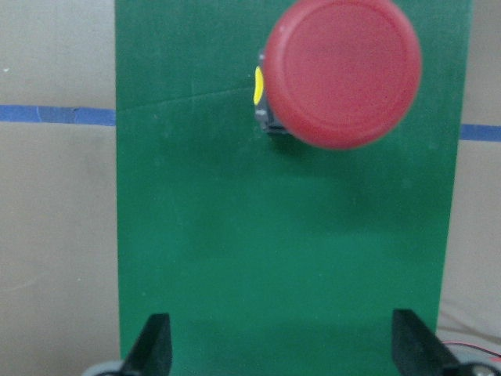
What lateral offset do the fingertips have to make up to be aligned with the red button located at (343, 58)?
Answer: right 1.4 centimetres
